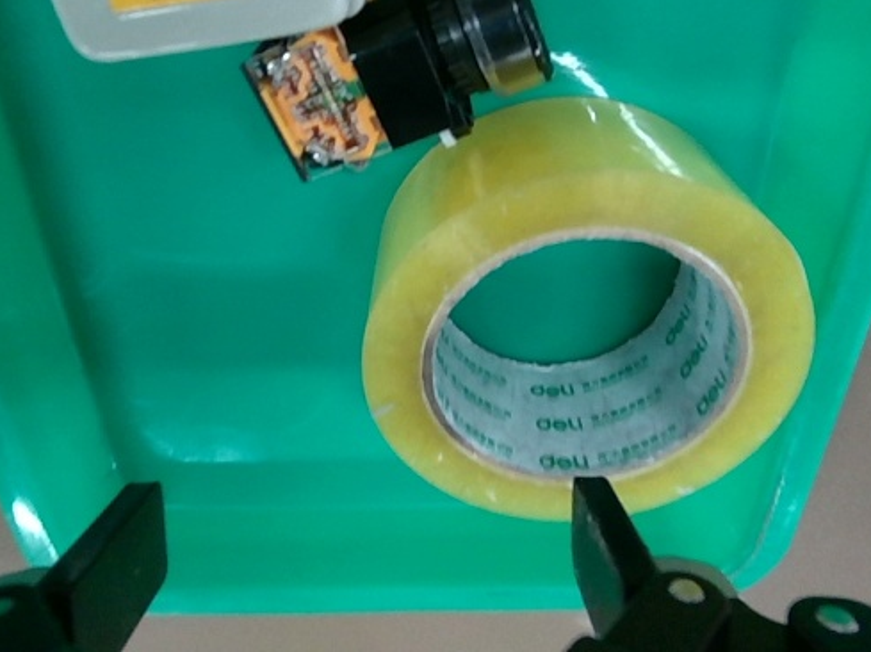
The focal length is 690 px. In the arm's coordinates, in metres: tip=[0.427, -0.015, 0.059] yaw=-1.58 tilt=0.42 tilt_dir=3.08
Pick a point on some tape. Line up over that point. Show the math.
Tape: pixel (661, 412)
Going straight down, the gripper lands at: (377, 431)
Offset right in the picture ≈ 0.080 m
Offset up in the picture ≈ -0.008 m, ignoring height (the point only appears above the landing spot because of the viewpoint)
Picture right, in the arm's axes = (cos(yaw), sin(yaw)) = (cos(-1.58), sin(-1.58)) = (-0.009, -1.000)
Picture up, in the arm's axes = (-sin(yaw), cos(yaw)) = (1.000, -0.009)
Move = offset right * picture right + offset up * picture up = 0.080 * (-0.009, -1.000) + (-0.008) * (1.000, -0.009) = (-0.009, -0.080) m
Goal = tip + move = (0.427, -0.015) + (-0.009, -0.080) = (0.418, -0.095) m
Length of the move = sqrt((-0.009)^2 + (-0.080)^2) = 0.081 m
Lined up already (within 0.02 m)? 0.081 >= 0.02, so no
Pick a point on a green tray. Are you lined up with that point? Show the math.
Green tray: pixel (111, 269)
Going straight down, the gripper lands at: (377, 431)
Offset right in the picture ≈ -0.085 m
Offset up in the picture ≈ 0.021 m
Picture right, in the arm's axes = (cos(yaw), sin(yaw)) = (cos(-1.58), sin(-1.58)) = (-0.009, -1.000)
Picture up, in the arm's axes = (-sin(yaw), cos(yaw)) = (1.000, -0.009)
Move = offset right * picture right + offset up * picture up = -0.085 * (-0.009, -1.000) + 0.021 * (1.000, -0.009) = (0.022, 0.085) m
Goal = tip + move = (0.427, -0.015) + (0.022, 0.085) = (0.449, 0.070) m
Length of the move = sqrt(0.022^2 + 0.085^2) = 0.088 m
Lined up (within 0.02 m)? 0.088 >= 0.02, so no
